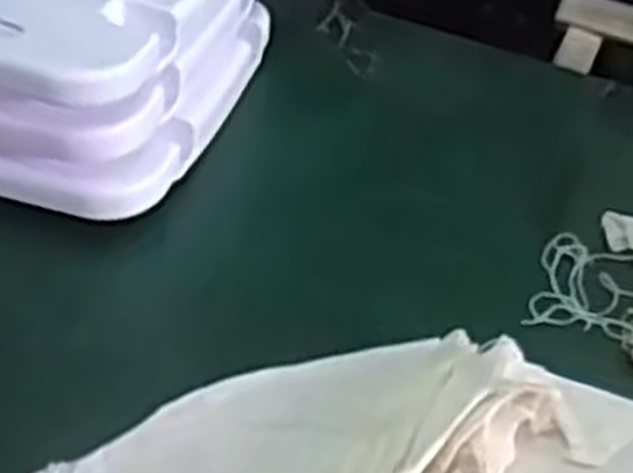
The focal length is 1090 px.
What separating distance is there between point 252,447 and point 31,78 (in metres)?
0.25

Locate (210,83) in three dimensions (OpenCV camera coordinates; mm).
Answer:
(-71, -102, 739)

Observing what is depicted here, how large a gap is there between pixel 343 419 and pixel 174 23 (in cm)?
26.6

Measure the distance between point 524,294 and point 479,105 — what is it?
7.80 inches

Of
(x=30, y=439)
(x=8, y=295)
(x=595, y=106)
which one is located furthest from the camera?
(x=595, y=106)

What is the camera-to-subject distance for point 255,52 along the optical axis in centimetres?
81.2

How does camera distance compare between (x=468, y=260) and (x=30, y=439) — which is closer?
(x=30, y=439)

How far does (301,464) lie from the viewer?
0.56 metres

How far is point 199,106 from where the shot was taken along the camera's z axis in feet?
2.38

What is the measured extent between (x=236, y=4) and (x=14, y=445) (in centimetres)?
35.4

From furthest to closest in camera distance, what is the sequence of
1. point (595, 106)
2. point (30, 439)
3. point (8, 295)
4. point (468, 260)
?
point (595, 106)
point (468, 260)
point (8, 295)
point (30, 439)

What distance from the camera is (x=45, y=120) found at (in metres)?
0.65

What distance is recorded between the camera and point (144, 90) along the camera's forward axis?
0.65 meters

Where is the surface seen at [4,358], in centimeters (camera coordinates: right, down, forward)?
(-16.6, 6.5, 58.6)

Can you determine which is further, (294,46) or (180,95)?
(294,46)

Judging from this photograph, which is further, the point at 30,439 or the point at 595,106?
the point at 595,106

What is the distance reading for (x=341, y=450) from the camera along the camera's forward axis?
56.2cm

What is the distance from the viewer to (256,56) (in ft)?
2.69

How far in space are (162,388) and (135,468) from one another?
2.03 inches

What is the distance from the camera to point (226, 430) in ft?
1.88

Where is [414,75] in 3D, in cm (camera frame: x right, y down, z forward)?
(7.5, -12.3, 83.7)

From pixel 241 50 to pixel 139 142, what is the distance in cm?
15.5

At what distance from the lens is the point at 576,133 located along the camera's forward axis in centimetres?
79.2
